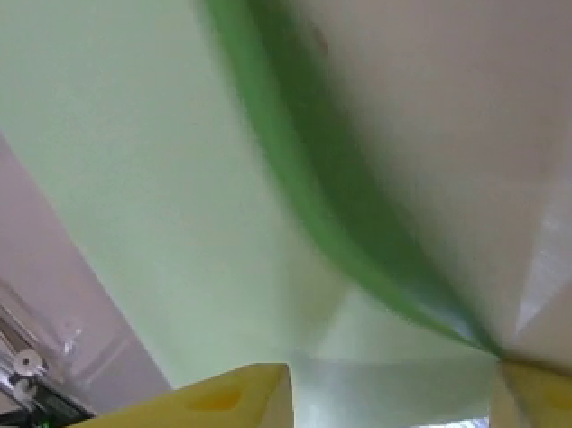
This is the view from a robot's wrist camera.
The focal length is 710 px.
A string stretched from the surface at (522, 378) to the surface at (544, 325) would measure 0.3 inches.
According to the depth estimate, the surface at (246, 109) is 3.5 inches from the camera.
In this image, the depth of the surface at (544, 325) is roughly 3.1 inches.
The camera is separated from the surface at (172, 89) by 3.9 inches.
